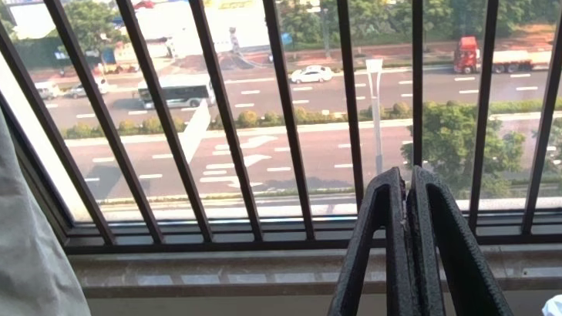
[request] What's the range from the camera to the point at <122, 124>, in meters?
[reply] 1.112 m.
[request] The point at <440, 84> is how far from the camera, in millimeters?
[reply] 938 mm.
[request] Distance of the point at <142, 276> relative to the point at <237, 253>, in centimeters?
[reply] 23.5 cm.
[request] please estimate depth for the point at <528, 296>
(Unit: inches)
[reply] 42.1 in.
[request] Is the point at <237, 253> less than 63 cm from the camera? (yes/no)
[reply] No.
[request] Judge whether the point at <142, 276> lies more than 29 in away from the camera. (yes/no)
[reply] Yes.
